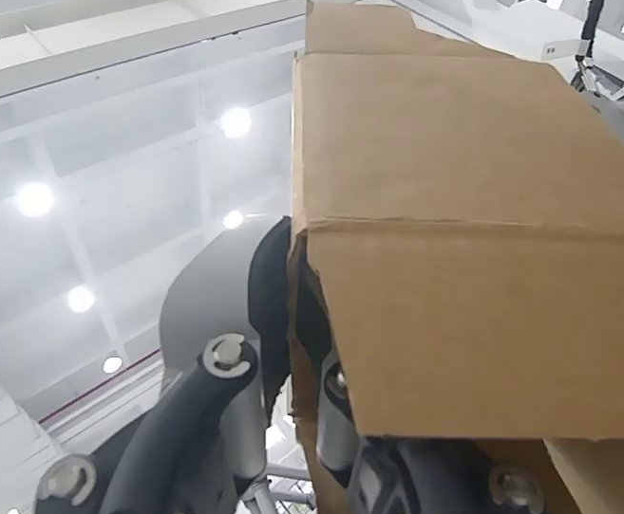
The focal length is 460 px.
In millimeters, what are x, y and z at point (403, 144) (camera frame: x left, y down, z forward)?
(-21, -26, 108)

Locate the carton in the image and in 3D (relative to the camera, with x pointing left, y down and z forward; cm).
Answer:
(505,284), at (-3.5, 0.5, 8.4)

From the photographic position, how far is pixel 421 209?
0.094m

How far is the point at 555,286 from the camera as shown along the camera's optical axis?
8.5cm

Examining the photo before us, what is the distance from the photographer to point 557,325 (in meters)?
0.080

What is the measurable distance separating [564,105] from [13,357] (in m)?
6.947

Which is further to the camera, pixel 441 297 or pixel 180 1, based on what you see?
pixel 180 1

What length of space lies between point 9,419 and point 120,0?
5396mm

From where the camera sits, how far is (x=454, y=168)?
0.339 feet

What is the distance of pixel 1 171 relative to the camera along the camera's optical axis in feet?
13.943

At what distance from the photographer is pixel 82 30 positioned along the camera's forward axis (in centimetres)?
377.7

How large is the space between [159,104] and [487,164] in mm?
5376

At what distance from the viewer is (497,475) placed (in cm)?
7.3

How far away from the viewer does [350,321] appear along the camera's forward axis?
7.8 cm

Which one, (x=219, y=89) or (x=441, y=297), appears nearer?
(x=441, y=297)

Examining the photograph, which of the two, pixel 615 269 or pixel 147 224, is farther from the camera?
pixel 147 224

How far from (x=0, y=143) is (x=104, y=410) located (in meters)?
4.663

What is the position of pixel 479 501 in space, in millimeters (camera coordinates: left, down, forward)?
(-25, 37, 68)
